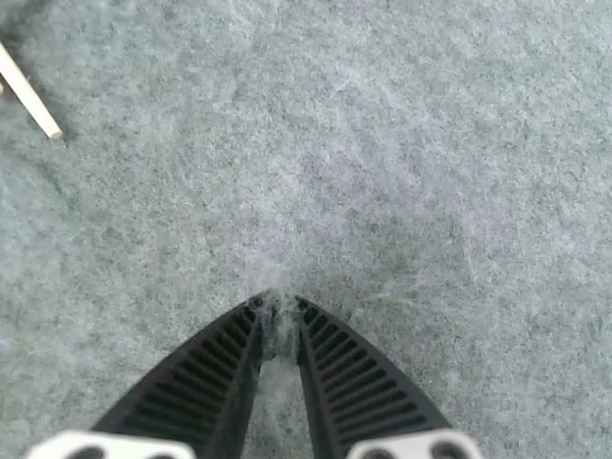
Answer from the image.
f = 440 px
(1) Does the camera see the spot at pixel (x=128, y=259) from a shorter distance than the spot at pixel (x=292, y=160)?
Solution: yes
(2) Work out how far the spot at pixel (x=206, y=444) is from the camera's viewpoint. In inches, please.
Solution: 3.1
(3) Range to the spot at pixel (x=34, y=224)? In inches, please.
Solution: 5.7
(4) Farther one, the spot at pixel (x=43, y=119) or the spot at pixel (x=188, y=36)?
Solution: spot at pixel (x=188, y=36)
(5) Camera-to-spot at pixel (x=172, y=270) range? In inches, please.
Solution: 6.1
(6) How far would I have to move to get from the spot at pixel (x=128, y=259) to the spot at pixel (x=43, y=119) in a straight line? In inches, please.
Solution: 2.1
